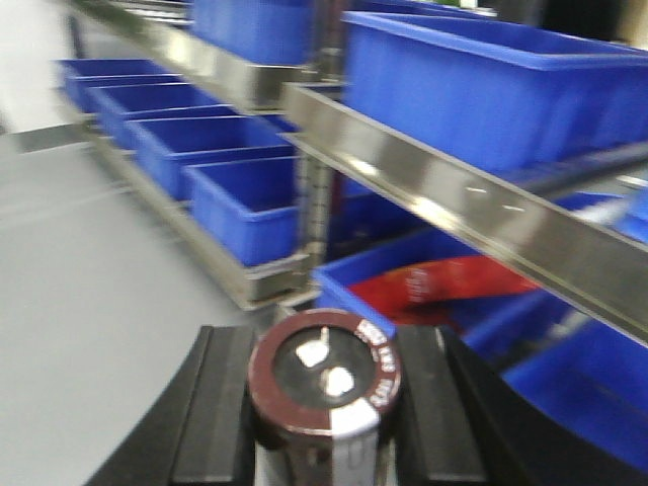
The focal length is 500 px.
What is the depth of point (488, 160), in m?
0.682
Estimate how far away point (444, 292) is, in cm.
124.9
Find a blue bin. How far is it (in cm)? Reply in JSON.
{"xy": [507, 96], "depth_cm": 64.2}
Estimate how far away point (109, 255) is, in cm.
189.8
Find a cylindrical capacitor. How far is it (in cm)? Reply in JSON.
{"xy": [325, 369], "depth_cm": 10.2}
